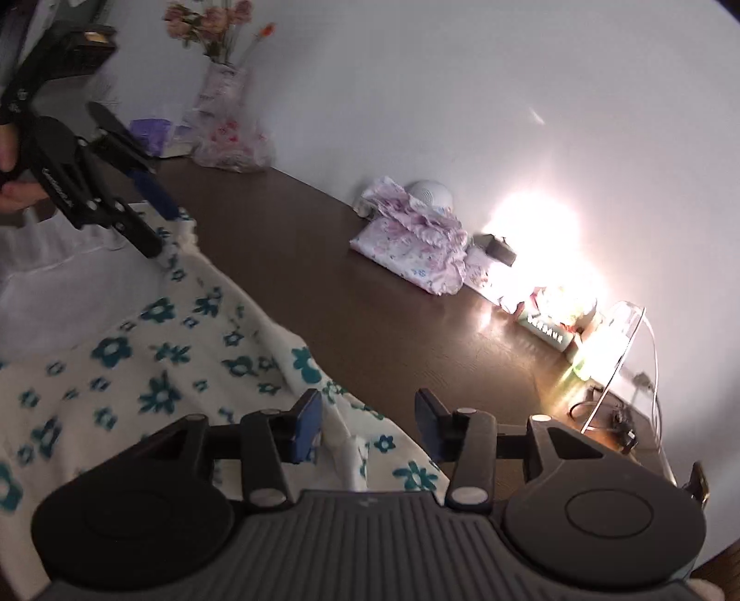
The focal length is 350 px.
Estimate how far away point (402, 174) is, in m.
0.671
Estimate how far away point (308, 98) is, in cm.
70.7
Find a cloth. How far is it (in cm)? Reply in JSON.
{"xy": [417, 241], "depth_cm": 50.4}
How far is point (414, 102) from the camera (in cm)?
60.8
